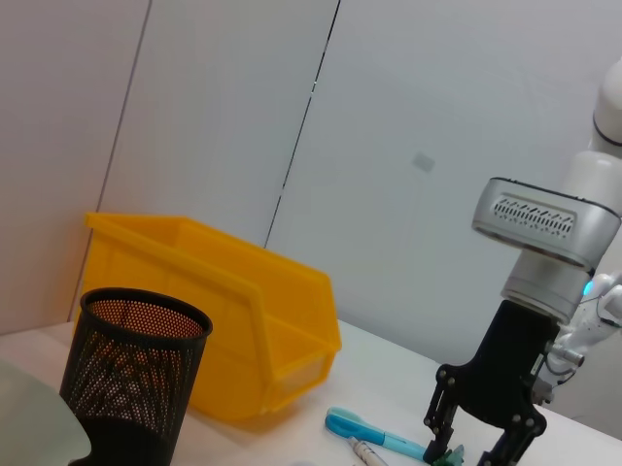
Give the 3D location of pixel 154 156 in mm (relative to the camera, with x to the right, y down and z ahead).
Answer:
(-157, -83, 620)

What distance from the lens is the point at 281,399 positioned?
18.83 inches

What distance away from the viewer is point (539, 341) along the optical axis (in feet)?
1.58

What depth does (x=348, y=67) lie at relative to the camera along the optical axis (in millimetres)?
900

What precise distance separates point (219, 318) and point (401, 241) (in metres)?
0.48

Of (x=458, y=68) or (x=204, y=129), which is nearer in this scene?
(x=204, y=129)

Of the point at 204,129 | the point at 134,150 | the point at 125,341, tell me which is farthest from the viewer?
the point at 204,129

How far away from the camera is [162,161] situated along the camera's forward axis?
63.5cm

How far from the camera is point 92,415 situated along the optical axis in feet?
1.16

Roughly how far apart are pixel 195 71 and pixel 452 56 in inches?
15.87

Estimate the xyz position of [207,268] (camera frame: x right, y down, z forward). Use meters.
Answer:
(-0.076, 0.026, 0.465)

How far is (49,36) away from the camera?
45.8cm

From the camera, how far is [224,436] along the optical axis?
0.46 meters

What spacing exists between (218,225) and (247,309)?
35.2 cm

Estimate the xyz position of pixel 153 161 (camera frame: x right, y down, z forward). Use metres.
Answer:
(-0.158, -0.078, 0.621)

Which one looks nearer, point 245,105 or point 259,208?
point 245,105

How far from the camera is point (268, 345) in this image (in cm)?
45.1

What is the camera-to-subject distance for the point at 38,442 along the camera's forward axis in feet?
1.04

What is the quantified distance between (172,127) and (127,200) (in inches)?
3.62

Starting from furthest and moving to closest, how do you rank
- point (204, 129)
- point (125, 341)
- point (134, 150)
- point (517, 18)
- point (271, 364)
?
point (517, 18), point (204, 129), point (134, 150), point (271, 364), point (125, 341)

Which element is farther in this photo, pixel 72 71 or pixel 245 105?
pixel 245 105

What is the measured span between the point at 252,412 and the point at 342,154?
1.742 ft

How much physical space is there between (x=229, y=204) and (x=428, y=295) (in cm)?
32.5
